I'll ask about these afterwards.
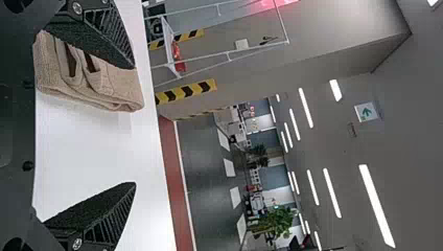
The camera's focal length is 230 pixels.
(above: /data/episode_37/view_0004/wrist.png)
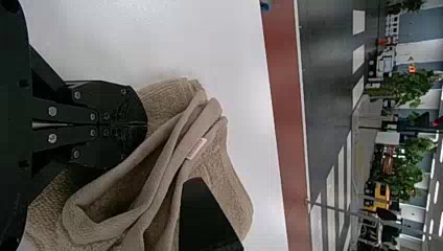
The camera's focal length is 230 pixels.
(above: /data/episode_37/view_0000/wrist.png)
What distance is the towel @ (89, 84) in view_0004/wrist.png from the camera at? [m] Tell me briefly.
0.35 metres from the camera.
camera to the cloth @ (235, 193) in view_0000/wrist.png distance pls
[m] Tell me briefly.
Its depth is about 0.33 metres.
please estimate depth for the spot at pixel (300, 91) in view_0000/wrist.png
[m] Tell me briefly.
2.82 metres.
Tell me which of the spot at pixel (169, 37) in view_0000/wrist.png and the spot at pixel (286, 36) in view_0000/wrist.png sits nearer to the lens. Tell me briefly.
Should be the spot at pixel (169, 37) in view_0000/wrist.png.
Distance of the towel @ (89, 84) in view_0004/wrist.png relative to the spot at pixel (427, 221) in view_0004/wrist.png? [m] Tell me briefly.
3.42 metres or so.
